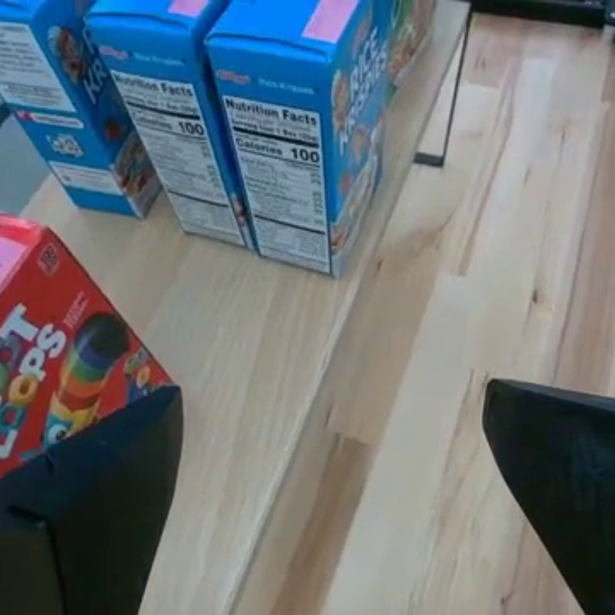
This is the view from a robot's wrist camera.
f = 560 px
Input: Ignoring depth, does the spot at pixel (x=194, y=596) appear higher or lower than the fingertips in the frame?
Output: lower
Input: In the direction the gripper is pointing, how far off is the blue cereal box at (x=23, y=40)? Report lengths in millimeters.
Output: approx. 134 mm
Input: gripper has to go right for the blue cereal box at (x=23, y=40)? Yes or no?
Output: no
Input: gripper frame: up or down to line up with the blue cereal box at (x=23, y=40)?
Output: up
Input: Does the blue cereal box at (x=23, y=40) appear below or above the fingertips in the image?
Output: above
